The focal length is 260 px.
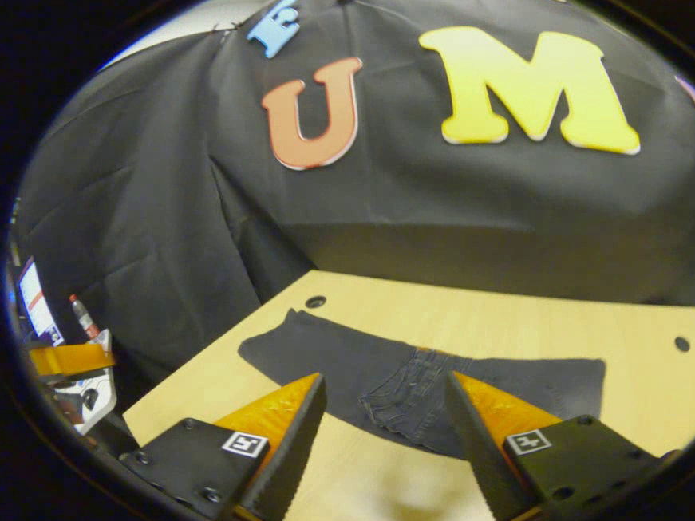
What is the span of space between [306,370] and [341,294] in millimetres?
292

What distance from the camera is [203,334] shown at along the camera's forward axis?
0.82 m

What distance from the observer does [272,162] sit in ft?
2.03

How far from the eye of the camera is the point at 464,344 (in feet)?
1.27

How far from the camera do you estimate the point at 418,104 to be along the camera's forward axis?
0.40 meters

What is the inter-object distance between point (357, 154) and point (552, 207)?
40.6 cm

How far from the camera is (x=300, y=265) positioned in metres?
0.77

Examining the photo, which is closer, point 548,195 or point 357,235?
point 548,195

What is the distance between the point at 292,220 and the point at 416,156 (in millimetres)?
364

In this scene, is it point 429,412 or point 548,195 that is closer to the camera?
point 429,412

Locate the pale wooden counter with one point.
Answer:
[638, 379]

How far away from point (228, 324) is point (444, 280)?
764 mm

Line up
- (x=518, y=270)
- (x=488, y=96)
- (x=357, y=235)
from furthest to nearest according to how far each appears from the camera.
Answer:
(x=357, y=235) → (x=518, y=270) → (x=488, y=96)

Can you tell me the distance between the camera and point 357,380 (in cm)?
33.7

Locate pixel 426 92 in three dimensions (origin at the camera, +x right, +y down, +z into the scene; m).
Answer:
(0.133, -0.367, 0.376)

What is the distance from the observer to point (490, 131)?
0.34 metres

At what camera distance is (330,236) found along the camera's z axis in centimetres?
64.6

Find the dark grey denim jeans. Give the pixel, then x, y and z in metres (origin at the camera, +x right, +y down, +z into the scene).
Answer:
(423, 384), at (0.096, 0.186, 0.293)

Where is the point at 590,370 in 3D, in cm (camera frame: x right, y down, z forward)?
(31.5, 16.4, 19.2)
